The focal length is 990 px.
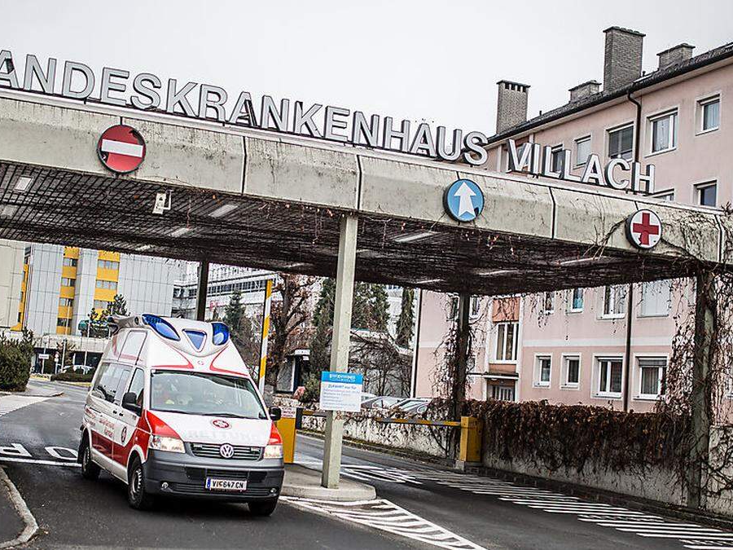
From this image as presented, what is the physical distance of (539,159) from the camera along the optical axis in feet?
61.6

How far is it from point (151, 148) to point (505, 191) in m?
6.44

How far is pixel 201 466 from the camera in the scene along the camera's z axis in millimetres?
12584

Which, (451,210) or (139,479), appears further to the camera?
(451,210)

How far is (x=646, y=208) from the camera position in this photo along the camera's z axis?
765 inches

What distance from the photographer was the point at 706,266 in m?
20.2

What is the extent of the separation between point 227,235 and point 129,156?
6315 millimetres

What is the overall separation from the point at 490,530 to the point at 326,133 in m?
7.14

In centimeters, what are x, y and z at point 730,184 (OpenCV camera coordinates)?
(1278, -318, 3553)

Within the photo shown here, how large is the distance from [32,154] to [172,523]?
6.00 m

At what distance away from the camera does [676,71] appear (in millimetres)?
37285

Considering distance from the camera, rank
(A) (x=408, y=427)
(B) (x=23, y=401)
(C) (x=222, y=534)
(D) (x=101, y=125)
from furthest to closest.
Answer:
(B) (x=23, y=401) → (A) (x=408, y=427) → (D) (x=101, y=125) → (C) (x=222, y=534)

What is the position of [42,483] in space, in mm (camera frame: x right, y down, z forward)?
(-4987, 3213, 15094)

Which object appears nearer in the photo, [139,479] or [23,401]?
[139,479]

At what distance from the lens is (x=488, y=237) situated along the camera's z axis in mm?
18585

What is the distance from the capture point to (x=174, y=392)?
13810mm

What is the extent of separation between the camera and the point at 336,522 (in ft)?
46.0

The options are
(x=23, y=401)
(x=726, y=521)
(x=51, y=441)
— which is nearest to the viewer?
(x=726, y=521)

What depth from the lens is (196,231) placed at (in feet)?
69.5

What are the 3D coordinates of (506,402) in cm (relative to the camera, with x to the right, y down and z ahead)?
(366, 333, 2623)

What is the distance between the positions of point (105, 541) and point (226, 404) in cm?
346

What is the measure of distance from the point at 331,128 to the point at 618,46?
29509mm

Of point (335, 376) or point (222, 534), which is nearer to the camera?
point (222, 534)
